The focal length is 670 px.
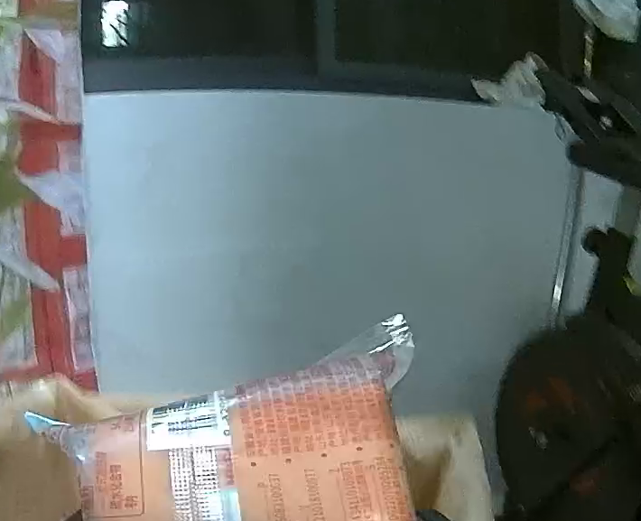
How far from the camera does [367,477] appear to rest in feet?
0.389

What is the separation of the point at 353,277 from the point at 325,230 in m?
0.116

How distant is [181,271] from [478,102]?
2.572ft

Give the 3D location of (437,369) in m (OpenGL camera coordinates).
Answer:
(0.267, -0.242, -1.501)

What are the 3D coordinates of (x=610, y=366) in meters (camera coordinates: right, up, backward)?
(0.542, -0.180, -1.160)

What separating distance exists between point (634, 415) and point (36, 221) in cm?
103.5

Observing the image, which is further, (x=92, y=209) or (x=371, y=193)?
(x=371, y=193)

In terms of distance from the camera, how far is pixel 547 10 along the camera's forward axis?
1.661m

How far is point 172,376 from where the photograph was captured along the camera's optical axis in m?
1.253

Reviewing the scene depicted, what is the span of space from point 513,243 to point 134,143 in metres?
0.879

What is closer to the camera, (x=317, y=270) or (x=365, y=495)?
(x=365, y=495)

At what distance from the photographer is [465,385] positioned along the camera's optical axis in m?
1.536

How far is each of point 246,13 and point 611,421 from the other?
1.107 m

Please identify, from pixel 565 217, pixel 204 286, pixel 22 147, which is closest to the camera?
pixel 22 147

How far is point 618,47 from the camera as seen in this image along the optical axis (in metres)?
1.547

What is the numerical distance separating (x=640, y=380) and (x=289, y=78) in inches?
35.29

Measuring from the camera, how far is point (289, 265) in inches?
52.19

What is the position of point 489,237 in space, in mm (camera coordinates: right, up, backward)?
(386, 60, -1510)

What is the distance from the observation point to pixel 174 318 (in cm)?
124.0

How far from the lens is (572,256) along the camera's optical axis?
158.3 centimetres

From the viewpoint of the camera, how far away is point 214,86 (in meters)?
1.246

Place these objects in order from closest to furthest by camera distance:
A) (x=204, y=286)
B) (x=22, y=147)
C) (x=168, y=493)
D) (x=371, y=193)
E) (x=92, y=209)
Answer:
1. (x=168, y=493)
2. (x=22, y=147)
3. (x=92, y=209)
4. (x=204, y=286)
5. (x=371, y=193)

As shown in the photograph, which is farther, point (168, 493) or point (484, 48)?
point (484, 48)
